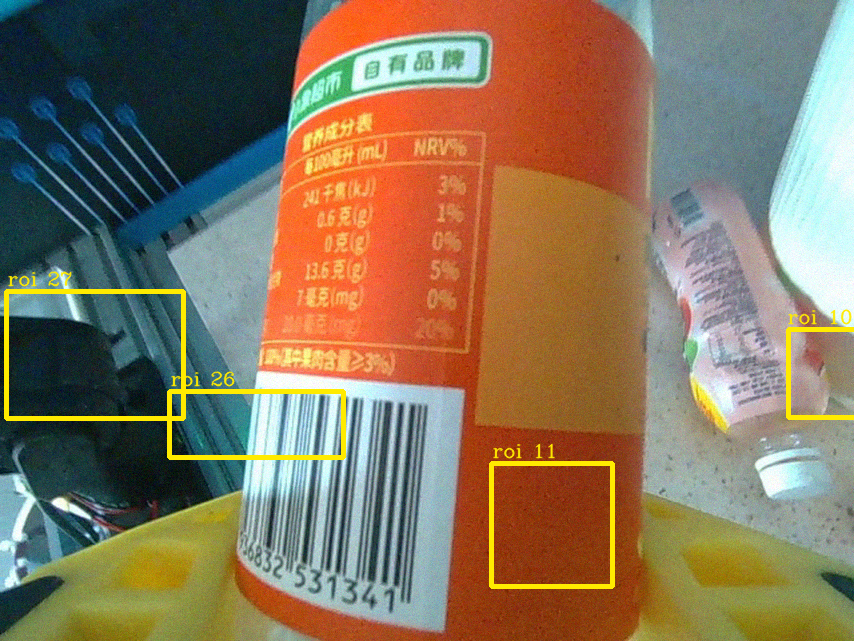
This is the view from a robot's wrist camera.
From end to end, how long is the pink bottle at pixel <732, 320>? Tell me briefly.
Somewhere around 7.9 inches.

